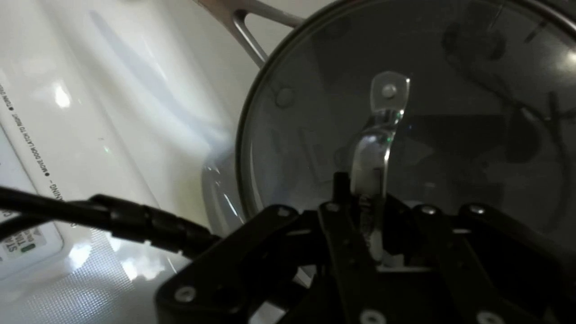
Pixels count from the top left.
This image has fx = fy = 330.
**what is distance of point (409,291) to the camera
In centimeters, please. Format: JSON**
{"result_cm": 8.8}

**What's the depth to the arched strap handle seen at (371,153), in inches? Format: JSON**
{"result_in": 5.4}

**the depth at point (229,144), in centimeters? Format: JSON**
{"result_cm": 34.6}

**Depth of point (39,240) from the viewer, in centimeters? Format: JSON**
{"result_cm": 18.7}

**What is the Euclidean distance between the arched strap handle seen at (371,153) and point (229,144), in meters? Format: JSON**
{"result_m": 0.231}

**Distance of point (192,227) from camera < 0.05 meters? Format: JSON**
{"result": false}

